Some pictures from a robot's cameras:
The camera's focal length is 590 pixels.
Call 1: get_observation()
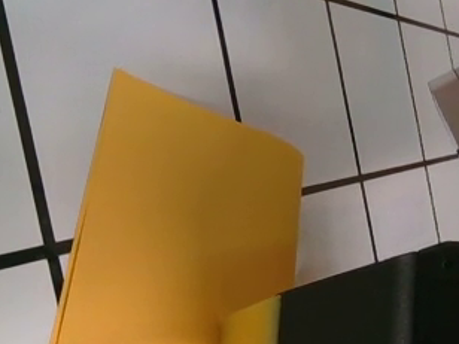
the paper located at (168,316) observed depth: 19.7 cm
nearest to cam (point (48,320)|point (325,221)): point (48,320)
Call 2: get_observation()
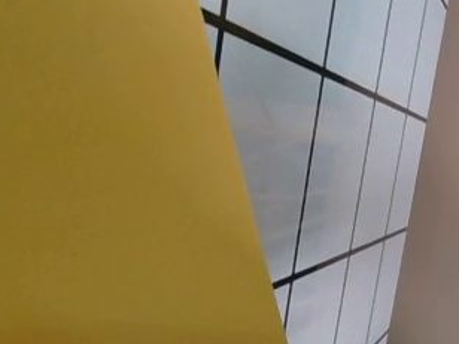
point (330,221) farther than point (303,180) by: 4.9 cm
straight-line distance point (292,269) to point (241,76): 11.5 cm
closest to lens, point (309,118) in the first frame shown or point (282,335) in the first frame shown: point (282,335) in the first frame shown
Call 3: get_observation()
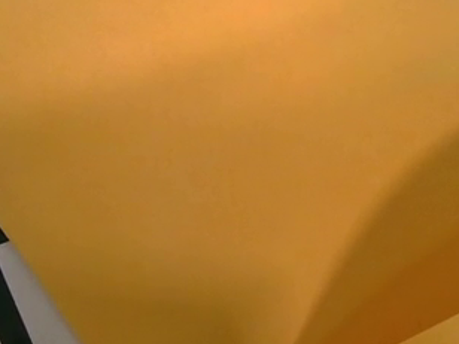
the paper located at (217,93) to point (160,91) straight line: 0.9 cm
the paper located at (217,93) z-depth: 9.5 cm
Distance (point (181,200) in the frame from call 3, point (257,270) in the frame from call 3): 1.7 cm
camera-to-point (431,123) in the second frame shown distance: 58.5 cm
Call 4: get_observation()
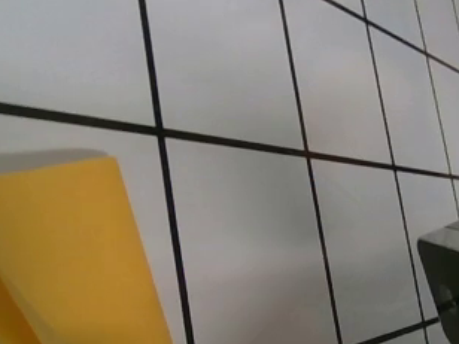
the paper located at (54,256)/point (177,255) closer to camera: the paper located at (54,256)
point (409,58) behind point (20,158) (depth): 26.4 cm
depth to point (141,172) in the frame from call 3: 9.0 cm
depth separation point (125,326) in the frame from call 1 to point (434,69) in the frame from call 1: 26.8 cm
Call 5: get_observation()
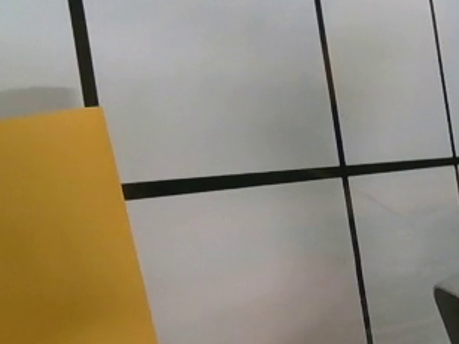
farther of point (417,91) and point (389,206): point (417,91)
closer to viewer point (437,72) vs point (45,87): point (45,87)
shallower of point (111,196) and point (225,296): point (111,196)
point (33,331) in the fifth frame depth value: 11.0 cm
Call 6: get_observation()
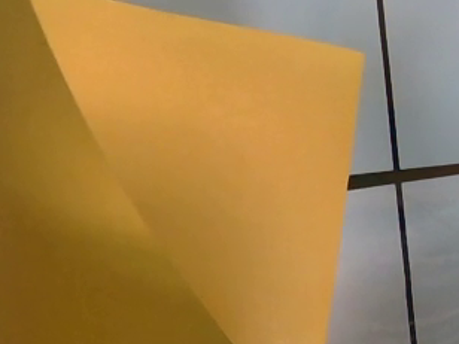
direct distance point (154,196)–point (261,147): 3.0 cm
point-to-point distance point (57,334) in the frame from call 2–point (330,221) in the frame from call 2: 25.5 cm
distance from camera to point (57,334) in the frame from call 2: 8.8 cm
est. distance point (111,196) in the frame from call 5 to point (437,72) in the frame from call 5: 20.2 cm
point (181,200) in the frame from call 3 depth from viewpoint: 9.2 cm
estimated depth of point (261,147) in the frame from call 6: 12.1 cm
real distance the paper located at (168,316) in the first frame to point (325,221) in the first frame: 11.5 cm
